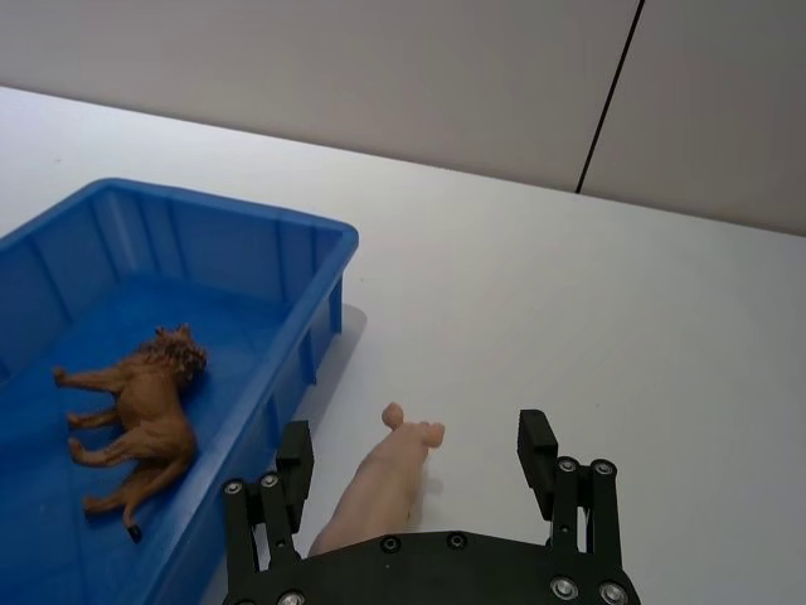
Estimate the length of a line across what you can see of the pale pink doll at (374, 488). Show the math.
Real span ~ 2.9 cm
Endpoints: (353, 477), (414, 510)
Span in pixels = sqrt((414 - 353)**2 + (510 - 477)**2) = 69 px
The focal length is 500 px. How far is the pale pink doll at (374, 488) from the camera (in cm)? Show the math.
Depth = focal length * real span / span in pixels = 500 * 2.9 / 69 = 21.0 cm
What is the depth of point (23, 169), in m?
0.46
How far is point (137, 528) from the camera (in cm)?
21.5
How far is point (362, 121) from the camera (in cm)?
54.3
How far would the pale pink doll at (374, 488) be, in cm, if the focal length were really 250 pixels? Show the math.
Depth = focal length * real span / span in pixels = 250 * 2.9 / 69 = 10.5 cm
